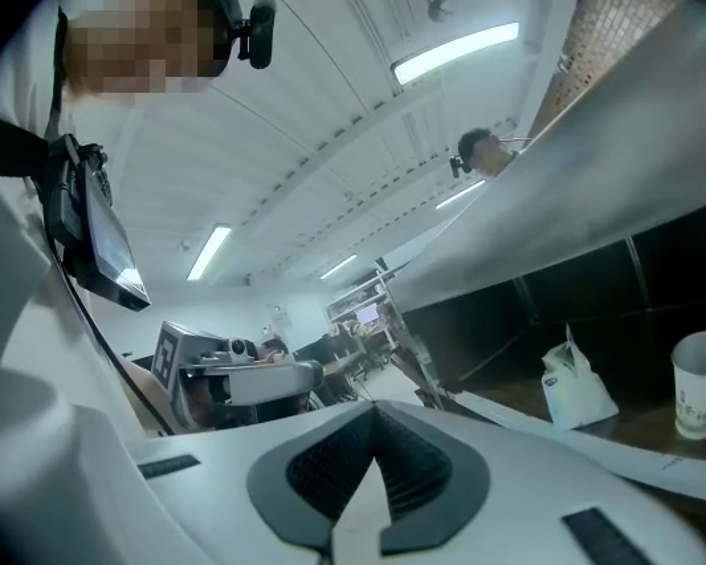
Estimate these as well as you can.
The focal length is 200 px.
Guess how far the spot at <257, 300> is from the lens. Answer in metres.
Looks like 3.81m.
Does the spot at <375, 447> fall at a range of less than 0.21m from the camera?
Yes
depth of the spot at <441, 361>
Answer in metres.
Close to 0.44m.
